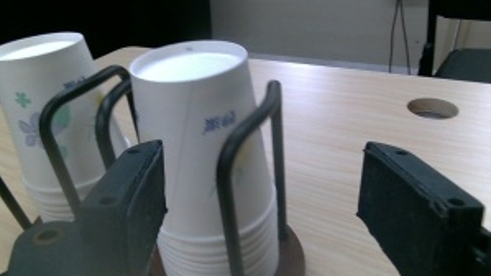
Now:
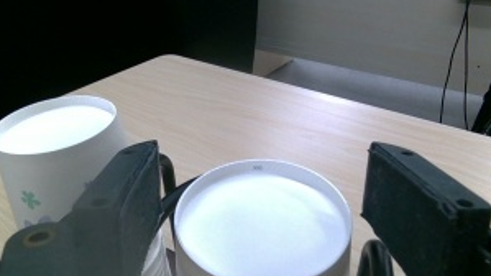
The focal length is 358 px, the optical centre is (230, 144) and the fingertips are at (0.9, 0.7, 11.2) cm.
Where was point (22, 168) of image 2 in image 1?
[15, 72]
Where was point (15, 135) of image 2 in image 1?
[7, 55]
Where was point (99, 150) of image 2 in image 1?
[73, 58]
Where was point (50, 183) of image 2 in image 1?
[37, 83]
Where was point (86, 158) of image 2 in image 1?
[63, 64]
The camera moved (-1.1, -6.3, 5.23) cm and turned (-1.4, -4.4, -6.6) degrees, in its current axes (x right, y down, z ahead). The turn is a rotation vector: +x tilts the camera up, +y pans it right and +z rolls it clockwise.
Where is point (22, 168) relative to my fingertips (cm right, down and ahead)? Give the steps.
Same point in image 1: (15, 72)
Lens distortion: small
Without the rotation = (15, 72) rotated by (1.4, 4.4, 6.6) degrees = (59, 44)
Disparity in y = 44 - 168 = -124 px
Pixels from centre = 44 - 144 = -100 px
Depth = (focal length * move down - pixels from centre * move ahead) / disparity = (358 * (-6.3) - (-100) * 5.23) / (-124) = (-2255.4 - (-523)) / (-124) = -1732.4 / (-124) = 14.0 cm
Right of the camera = (x - centre x) * depth / focal length = (22 - 230) * 14.0 / 358 = -8.1 cm
Down from the camera = (y - centre y) * depth / focal length = (168 - 144) * 14.0 / 358 = 0.9 cm
From the fingertips = (right, down, depth) - fingertips = (-8.1, 0.9, 14.0) - (0.9, 0.7, 11.2) = (-9.0, 0.2, 2.8) cm
Would closing now pinch that exact spot? no
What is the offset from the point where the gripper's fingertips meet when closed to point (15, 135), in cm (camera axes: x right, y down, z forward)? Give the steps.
Same point in image 1: (7, 55)
Lens distortion: small
Without the rotation = (7, 55) rotated by (1.4, 4.4, 6.6) degrees = (54, 27)
Disparity in y = 27 - 135 = -108 px
Pixels from centre = 27 - 144 = -117 px
Depth = (focal length * move down - pixels from centre * move ahead) / disparity = (358 * (-6.3) - (-117) * 5.23) / (-108) = (-2255.4 - (-611.91)) / (-108) = -1643.49 / (-108) = 15.2 cm
Right of the camera = (x - centre x) * depth / focal length = (15 - 230) * 15.2 / 358 = -9.1 cm
Down from the camera = (y - centre y) * depth / focal length = (135 - 144) * 15.2 / 358 = -0.4 cm
From the fingertips = (right, down, depth) - fingertips = (-9.1, -0.4, 15.2) - (0.9, 0.7, 11.2) = (-10.0, -1.1, 4.0) cm
Would closing now pinch that exact spot? no
